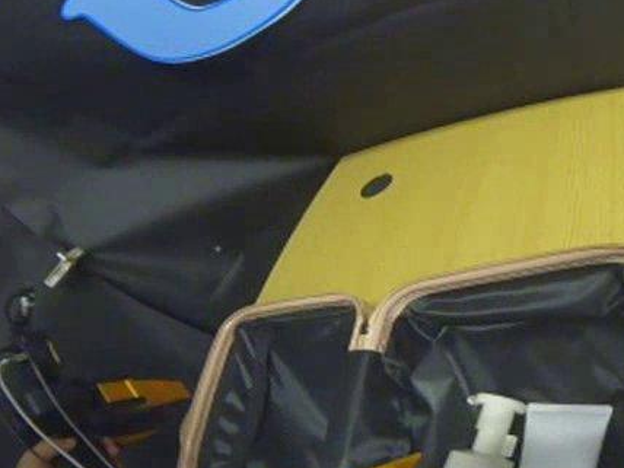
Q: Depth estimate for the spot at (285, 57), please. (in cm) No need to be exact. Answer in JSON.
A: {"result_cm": 58}
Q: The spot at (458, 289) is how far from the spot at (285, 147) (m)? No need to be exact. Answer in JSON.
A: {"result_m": 0.53}
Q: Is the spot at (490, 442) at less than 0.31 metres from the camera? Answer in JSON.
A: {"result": true}
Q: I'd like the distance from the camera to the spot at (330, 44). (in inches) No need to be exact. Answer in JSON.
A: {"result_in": 21}
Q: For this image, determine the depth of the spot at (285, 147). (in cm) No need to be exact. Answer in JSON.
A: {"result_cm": 74}
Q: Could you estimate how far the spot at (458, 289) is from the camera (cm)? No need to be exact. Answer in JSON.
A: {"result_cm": 28}
